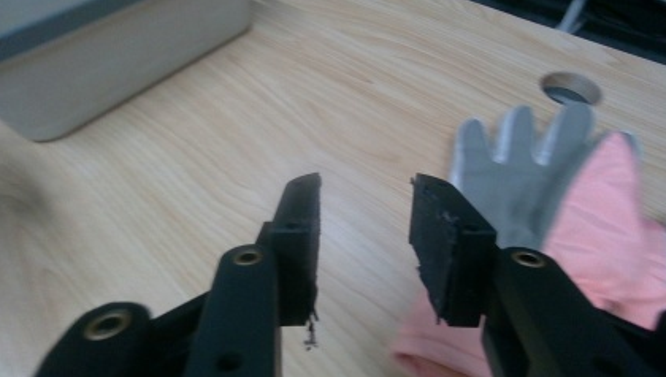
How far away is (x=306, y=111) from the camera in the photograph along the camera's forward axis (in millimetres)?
299

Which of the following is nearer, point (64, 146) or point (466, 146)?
point (466, 146)

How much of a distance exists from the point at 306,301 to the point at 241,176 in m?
0.20

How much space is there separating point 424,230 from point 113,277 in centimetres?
21.0

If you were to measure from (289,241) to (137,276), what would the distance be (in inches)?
7.41

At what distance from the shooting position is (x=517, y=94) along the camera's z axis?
302 millimetres

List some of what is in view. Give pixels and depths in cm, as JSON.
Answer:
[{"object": "grey glove", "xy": [512, 154], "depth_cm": 22.7}, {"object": "pink glove", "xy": [603, 219], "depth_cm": 17.1}, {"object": "bin", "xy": [114, 62], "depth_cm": 28.7}]

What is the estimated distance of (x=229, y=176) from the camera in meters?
0.26

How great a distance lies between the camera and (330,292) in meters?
0.21

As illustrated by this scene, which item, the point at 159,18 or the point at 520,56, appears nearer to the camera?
the point at 159,18

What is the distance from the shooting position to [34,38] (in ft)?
0.77

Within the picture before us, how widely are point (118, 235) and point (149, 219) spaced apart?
0.02 metres

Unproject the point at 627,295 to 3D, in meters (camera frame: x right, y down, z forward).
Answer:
(0.140, 0.051, 0.163)

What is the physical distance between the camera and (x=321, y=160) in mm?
266

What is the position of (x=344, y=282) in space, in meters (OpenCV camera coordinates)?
(0.007, 0.057, 0.209)

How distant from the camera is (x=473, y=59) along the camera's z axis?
334 millimetres

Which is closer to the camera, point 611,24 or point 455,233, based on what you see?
point 455,233

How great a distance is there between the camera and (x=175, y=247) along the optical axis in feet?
0.75
